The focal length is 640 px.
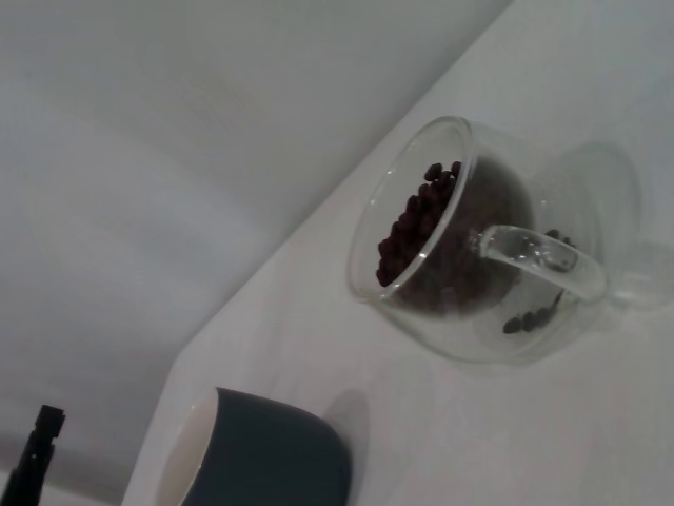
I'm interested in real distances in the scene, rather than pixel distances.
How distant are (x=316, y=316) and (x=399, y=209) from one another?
234mm

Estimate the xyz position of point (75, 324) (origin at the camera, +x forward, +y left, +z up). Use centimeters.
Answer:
(91.6, 38.3, -9.9)

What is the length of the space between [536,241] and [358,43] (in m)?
0.349

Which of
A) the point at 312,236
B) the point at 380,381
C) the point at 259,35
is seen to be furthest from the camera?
the point at 312,236

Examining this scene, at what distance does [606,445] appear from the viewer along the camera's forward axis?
22.4 cm

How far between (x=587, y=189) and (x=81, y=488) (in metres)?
1.512

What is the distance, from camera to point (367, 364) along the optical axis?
40.9cm

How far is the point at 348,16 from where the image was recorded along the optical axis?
0.504 meters

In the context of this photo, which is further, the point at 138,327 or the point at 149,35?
the point at 138,327

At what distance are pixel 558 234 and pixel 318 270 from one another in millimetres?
305

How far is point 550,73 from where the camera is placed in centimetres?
36.9

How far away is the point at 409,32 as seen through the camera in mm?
508

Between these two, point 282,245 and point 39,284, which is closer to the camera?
point 282,245

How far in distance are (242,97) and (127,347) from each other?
525 millimetres

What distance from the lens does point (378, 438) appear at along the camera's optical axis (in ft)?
1.172

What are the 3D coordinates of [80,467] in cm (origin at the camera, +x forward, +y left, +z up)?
(139.1, 56.9, -46.0)

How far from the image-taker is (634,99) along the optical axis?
29.3cm

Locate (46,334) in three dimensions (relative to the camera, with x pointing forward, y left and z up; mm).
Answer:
(947, 437, -118)

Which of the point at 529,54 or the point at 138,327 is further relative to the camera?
the point at 138,327

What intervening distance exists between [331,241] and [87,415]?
80.3 centimetres

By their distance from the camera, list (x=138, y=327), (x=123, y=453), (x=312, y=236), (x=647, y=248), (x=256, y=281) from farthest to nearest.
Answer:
(x=123, y=453), (x=138, y=327), (x=256, y=281), (x=312, y=236), (x=647, y=248)

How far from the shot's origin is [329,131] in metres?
0.594

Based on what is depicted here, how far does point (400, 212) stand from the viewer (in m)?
0.307
